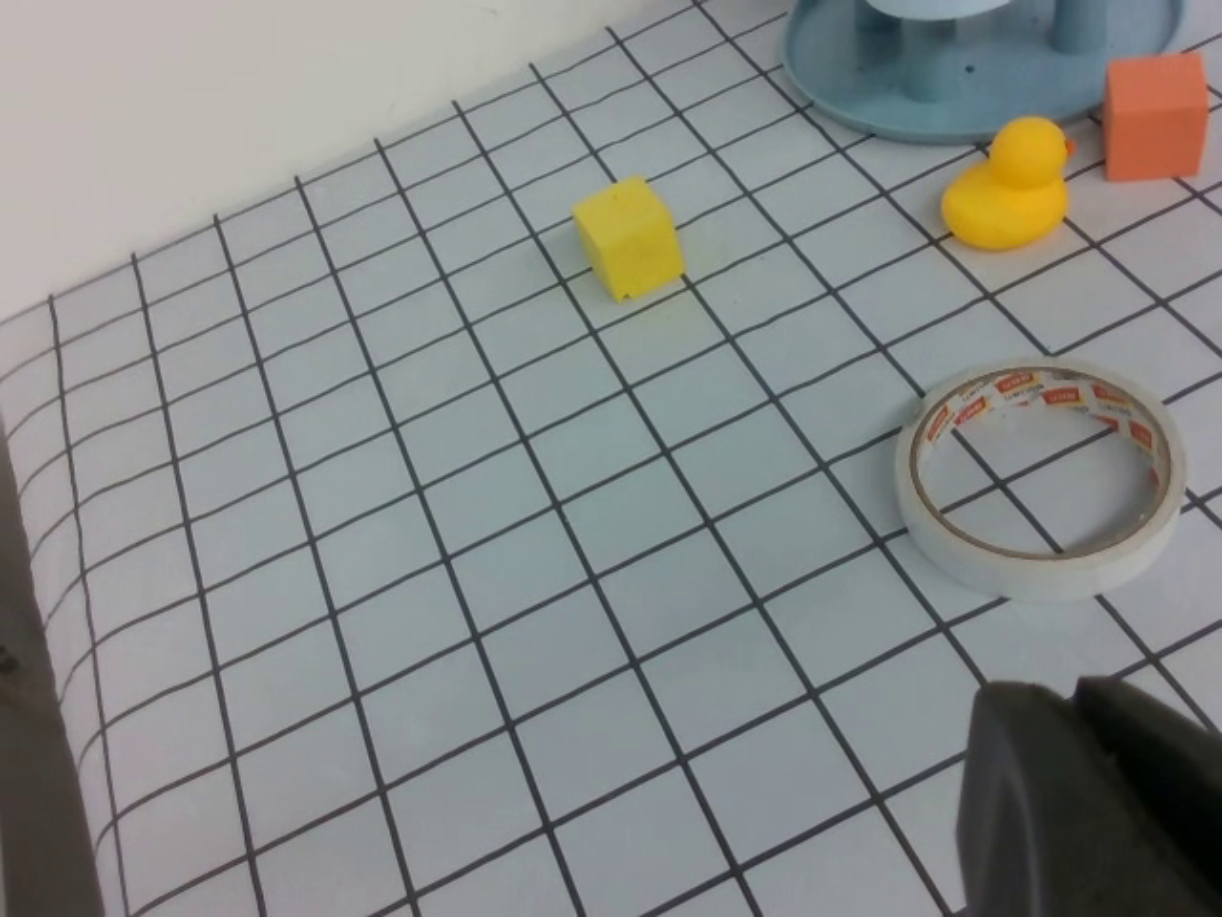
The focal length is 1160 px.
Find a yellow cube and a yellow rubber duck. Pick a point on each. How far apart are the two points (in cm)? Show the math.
Yellow cube: pixel (627, 235), depth ≈ 48.7 cm
Yellow rubber duck: pixel (1005, 184), depth ≈ 46.5 cm
Gap across the image ≈ 15.1 cm
Depth gap = 48.7 − 46.5 = 2.2 cm
Total distance = √(gap across the image² + depth gap²) = √(15.1² + 2.2²) = 15.3 cm
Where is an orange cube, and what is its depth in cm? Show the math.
Location: (1156, 115)
Edge pixels: (1155, 56), (1155, 178)
Apparent span = 178 − 56 = 122 px
Physical span ≈ 4.9 cm
Distance = focal length × physical span / apparent span = 1160 × 4.9 / 122 = 46.6 cm
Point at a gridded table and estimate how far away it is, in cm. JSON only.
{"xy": [380, 575], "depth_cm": 45.1}
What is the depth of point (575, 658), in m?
0.407
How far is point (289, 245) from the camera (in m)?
0.597
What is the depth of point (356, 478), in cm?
48.6
